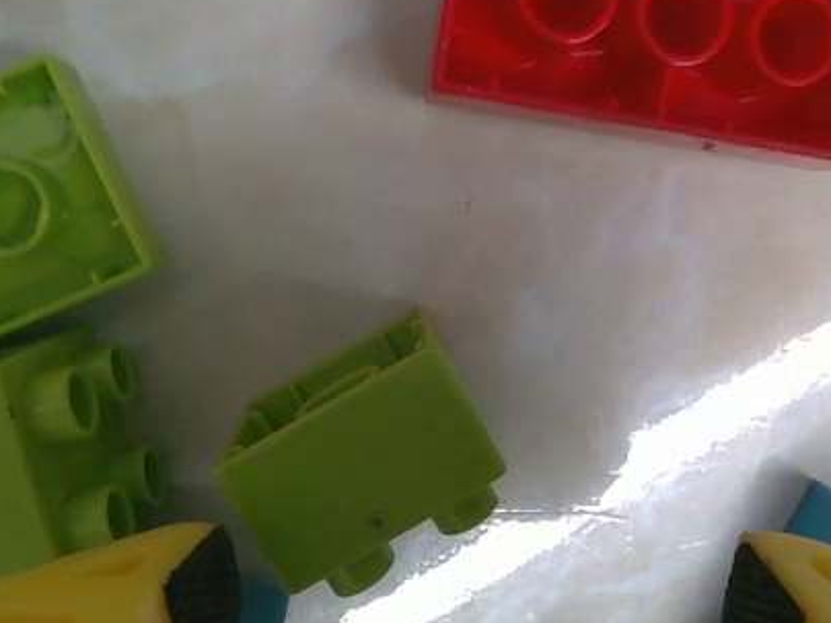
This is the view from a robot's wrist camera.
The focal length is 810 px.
If pixel rows were numbered from the bottom of the photo upward, which of the small lime brick at column 360, row 463 or the red brick at column 677, row 3 would sit on a lower-numbered row?
Answer: the small lime brick
Turning the picture 90 degrees clockwise into portrait, which half would hold the red brick at column 677, row 3, the top or bottom?
Answer: bottom
Which direction, left or right as seen by the camera, moves the small lime brick at column 360, row 463 horizontally farther from the red brick at column 677, row 3?
Answer: left
